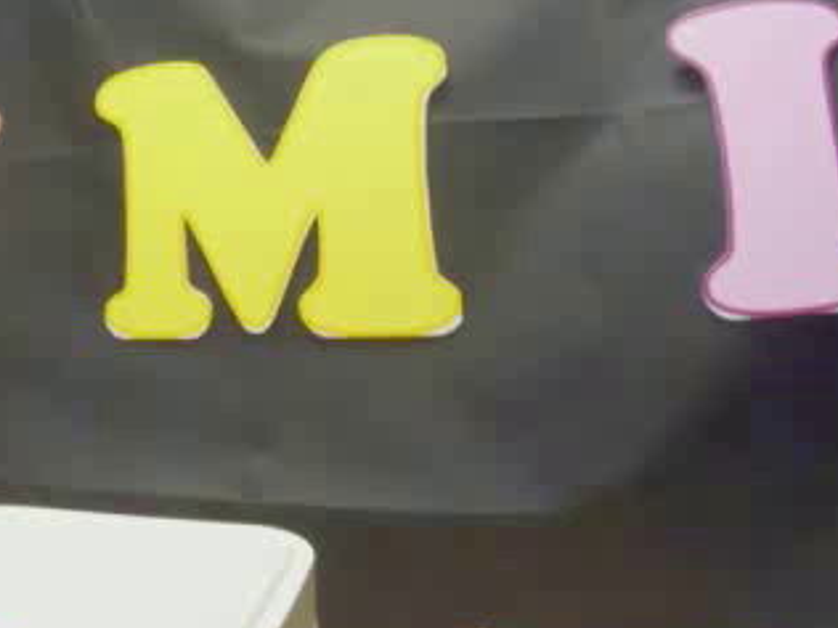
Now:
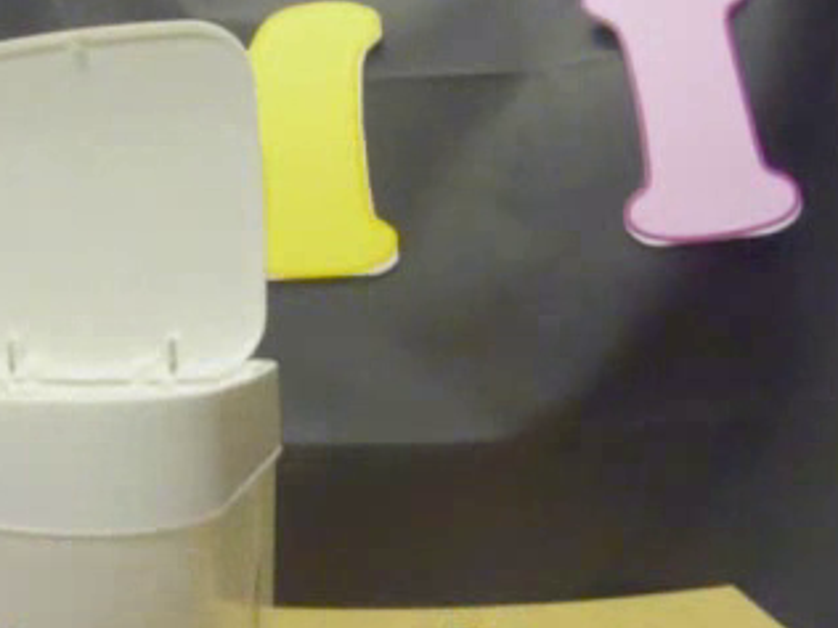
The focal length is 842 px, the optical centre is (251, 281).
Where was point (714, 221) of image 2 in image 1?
[798, 295]
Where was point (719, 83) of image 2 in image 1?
[812, 138]
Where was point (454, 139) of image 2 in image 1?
[525, 189]
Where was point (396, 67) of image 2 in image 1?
[462, 110]
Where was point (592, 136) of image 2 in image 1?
[673, 193]
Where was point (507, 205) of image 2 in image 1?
[580, 266]
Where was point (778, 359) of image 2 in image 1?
out of view
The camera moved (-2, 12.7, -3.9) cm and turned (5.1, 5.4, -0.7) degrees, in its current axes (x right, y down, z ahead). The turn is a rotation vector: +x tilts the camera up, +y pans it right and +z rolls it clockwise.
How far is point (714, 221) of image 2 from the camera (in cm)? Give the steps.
In image 1: (798, 295)
Lens distortion: too large to triangulate
Depth by eye ≈ 65.1 cm
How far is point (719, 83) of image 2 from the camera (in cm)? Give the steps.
In image 1: (812, 138)
Lens distortion: too large to triangulate
Depth by eye ≈ 65.7 cm
